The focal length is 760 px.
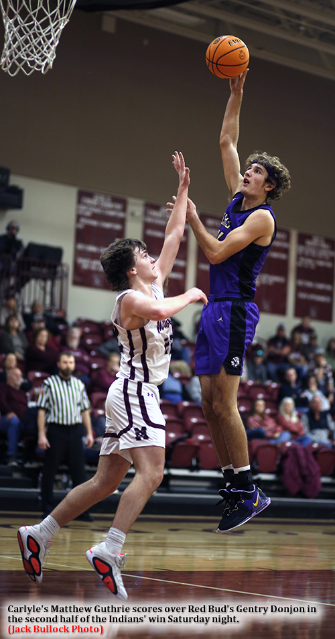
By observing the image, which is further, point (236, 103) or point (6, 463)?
point (6, 463)

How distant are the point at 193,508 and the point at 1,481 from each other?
2.75m

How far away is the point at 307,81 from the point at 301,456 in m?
11.8

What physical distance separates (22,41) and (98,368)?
22.0 ft

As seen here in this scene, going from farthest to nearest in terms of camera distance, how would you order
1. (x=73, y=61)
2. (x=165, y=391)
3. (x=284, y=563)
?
(x=73, y=61) > (x=165, y=391) > (x=284, y=563)

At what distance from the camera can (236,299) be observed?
4.74 meters

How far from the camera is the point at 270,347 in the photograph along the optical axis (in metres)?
17.3

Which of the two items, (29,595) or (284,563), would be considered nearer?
(29,595)

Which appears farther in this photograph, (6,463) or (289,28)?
(289,28)

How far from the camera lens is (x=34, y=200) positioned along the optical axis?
16078mm

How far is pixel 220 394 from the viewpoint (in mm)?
4680

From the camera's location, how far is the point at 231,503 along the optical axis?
475 cm

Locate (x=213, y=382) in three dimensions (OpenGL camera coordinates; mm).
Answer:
(284, -390, -4723)

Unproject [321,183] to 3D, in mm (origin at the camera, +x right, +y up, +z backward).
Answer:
(4049, 3581, -20062)

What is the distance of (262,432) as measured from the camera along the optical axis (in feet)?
38.5

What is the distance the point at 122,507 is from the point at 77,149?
13480 mm

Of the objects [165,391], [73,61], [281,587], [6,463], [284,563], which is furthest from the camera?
[73,61]

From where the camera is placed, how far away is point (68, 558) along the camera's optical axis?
568 centimetres

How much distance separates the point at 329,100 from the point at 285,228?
3.76m

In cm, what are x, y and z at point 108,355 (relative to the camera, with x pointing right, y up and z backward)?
(-104, -63, -1352)

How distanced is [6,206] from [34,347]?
401 centimetres

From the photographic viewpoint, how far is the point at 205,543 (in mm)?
7438

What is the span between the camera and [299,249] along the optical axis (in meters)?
19.8
